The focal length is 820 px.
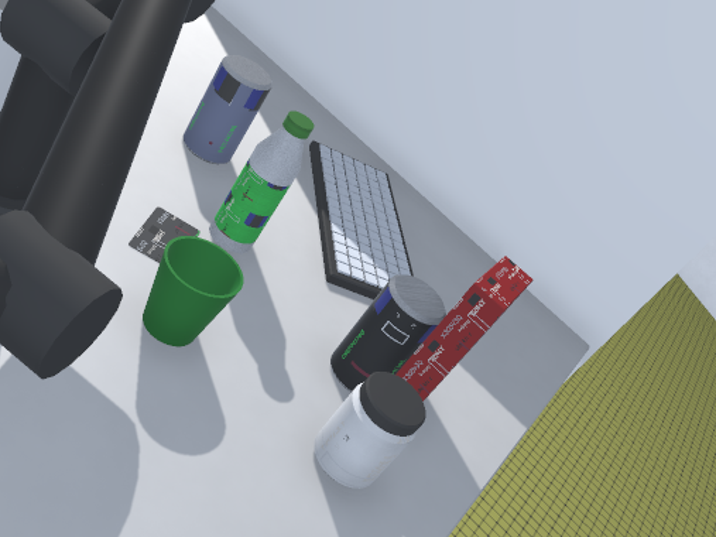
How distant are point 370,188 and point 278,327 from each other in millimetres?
365

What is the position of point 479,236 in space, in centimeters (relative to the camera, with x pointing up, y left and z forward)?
(4.8, -18.3, 124.7)

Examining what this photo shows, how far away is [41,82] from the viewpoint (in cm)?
65.4

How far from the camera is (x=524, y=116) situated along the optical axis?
1.166 meters

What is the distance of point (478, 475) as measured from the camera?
851 mm

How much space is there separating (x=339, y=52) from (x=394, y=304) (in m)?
0.626

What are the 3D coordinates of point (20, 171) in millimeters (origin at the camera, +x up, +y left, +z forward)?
(84, 292, 704)

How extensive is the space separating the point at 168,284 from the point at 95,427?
135 millimetres

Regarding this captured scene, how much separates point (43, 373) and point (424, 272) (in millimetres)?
696

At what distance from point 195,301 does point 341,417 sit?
162mm

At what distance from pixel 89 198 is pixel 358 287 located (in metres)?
0.497

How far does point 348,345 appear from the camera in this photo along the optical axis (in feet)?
2.711

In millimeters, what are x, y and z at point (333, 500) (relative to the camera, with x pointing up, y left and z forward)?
(-203, 21, 718)

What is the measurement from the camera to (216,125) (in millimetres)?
975

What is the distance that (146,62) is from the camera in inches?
23.69

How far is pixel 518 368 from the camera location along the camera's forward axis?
105.2 cm

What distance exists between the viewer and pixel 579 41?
110.5 cm

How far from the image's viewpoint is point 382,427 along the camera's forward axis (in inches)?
27.24
